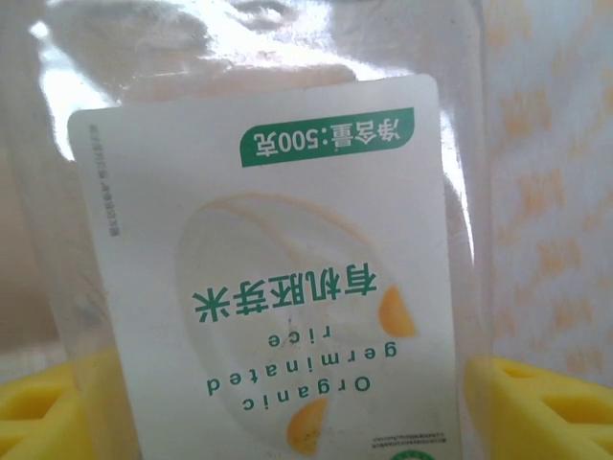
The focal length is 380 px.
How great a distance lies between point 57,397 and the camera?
6.7 cm

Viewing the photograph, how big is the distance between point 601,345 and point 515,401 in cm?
59.5

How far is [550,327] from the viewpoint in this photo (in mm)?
508

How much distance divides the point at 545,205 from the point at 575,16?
19.1cm

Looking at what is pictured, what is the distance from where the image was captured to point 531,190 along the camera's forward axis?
0.43 metres

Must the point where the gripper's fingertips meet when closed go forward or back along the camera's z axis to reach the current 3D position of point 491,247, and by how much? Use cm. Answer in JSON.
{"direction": "forward", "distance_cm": 37.1}

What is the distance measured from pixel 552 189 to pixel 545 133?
0.07 m

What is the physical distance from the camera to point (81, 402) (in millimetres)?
65

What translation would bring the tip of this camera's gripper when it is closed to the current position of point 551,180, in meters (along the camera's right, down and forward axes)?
(0.278, -0.091, 0.324)

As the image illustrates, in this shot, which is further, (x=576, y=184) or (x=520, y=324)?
(x=520, y=324)

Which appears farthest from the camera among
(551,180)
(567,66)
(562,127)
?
(551,180)

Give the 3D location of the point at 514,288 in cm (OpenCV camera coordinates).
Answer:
(27.7, 7.6, 48.7)

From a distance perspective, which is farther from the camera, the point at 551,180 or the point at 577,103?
the point at 551,180

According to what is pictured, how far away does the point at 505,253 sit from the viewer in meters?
0.47

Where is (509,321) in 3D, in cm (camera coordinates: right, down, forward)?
(28.3, 12.4, 51.1)

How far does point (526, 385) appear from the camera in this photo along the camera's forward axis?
71 mm

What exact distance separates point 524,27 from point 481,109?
3.15 inches

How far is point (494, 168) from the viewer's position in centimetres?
41.9

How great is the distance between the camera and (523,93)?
38.1 cm

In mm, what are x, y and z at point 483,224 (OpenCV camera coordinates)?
(218, -7, 450)

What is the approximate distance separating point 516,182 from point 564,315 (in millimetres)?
212

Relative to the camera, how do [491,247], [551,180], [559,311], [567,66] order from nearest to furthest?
[567,66]
[551,180]
[491,247]
[559,311]

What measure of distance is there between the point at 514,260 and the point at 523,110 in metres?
0.18

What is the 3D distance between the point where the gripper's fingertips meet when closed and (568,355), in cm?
58.9

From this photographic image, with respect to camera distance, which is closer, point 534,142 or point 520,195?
point 534,142

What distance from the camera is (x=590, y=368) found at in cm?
53.2

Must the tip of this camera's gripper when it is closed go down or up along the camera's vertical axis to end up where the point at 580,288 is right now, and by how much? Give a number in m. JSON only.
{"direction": "down", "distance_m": 0.039}
